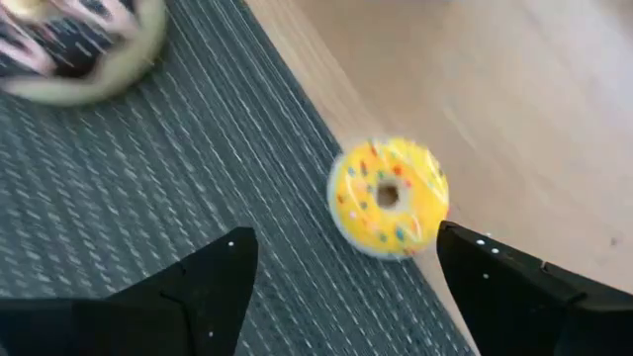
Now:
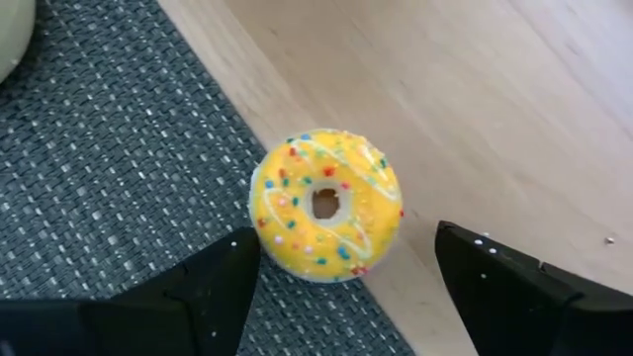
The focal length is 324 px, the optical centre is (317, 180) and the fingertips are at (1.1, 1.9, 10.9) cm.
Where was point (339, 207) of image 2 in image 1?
[399, 200]
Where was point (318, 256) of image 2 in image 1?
[381, 234]
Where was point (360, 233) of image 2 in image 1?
[414, 222]
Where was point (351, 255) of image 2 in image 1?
[406, 238]
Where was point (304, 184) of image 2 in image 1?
[377, 176]
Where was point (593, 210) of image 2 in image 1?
[603, 214]
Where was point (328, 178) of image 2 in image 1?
[396, 175]
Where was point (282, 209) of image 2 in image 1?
[358, 192]
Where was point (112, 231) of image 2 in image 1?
[212, 200]
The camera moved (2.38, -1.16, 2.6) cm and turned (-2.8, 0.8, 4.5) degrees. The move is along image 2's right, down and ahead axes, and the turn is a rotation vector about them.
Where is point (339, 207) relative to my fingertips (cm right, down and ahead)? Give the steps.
Same point in image 1: (399, 200)
Lens distortion: small
With the camera's turn undone = (399, 200) rotated by (2.8, -0.8, -4.5) degrees = (395, 178)
Shift in x = 395 - 339 = 56 px
Pixels from centre = 395 - 317 = 78 px
Depth = (focal length × move right - pixels from centre × move ahead) / shift = (324 × 2.38 - 78 × 2.6) / 56 = (771.12 - 202.8) / 56 = 568.32 / 56 = 10.1 cm
Right of the camera = (x - centre x) × depth / focal length = (339 - 317) × 10.1 / 324 = 0.7 cm
Down from the camera = (y - centre y) × depth / focal length = (207 - 180) × 10.1 / 324 = 0.8 cm
From the fingertips = (right, down, depth) - fingertips = (0.7, 0.8, 10.1) - (1.1, 1.9, 10.9) = (-0.4, -1.1, -0.8) cm
Between the fingers? maybe
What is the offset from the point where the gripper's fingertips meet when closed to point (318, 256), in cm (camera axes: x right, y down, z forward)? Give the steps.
Same point in image 1: (381, 234)
Lens distortion: small
With the camera's turn undone = (381, 234) rotated by (2.8, -0.8, -4.5) degrees = (379, 213)
Shift in x = 379 - 318 = 61 px
Pixels from centre = 379 - 317 = 62 px
Depth = (focal length × move right - pixels from centre × move ahead) / shift = (324 × 2.38 - 62 × 2.6) / 61 = (771.12 - 161.2) / 61 = 609.92 / 61 = 10.0 cm
Right of the camera = (x - centre x) × depth / focal length = (318 - 317) × 10.0 / 324 = 0.0 cm
Down from the camera = (y - centre y) × depth / focal length = (256 - 180) × 10.0 / 324 = 2.3 cm
From the fingertips = (right, down, depth) - fingertips = (0.0, 2.3, 10.0) - (1.1, 1.9, 10.9) = (-1.1, 0.4, -0.9) cm
Between the fingers? yes
